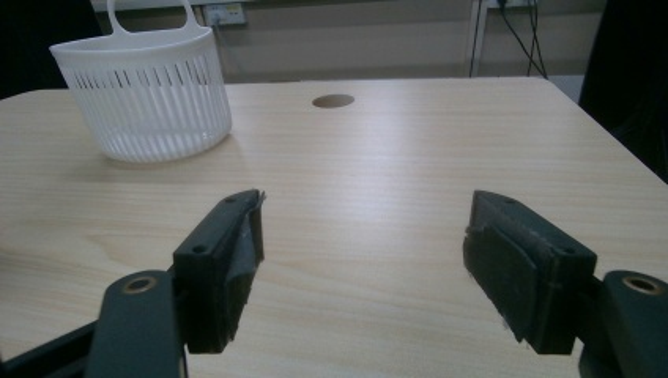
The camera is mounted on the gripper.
Quick check: how far is the point at (x=30, y=25) from the point at (x=249, y=46)?
A) 55.7 in
B) 33.4 in
=> B) 33.4 in
is the point at (x=539, y=68) further away than 90 in from cam
A) Yes
B) No
=> B) No
How far away from the viewer does the point at (x=607, y=312) sit?
A) 1.6 in
B) 2.3 in
C) 4.9 in
D) 3.3 in
=> B) 2.3 in
What's the range from the camera to the point at (x=98, y=74)?
A) 10.1 in
B) 20.1 in
=> A) 10.1 in
Camera distance of the point at (x=249, y=46)?
A) 63.1 in
B) 38.7 in
C) 168.2 in
D) 103.0 in
=> A) 63.1 in
What distance separates the point at (x=492, y=180) from the camera?
A) 6.5 in
B) 9.4 in
C) 13.6 in
D) 4.5 in
=> B) 9.4 in
Give me the depth of the point at (x=30, y=25).
A) 20.7 in
B) 35.4 in
=> B) 35.4 in
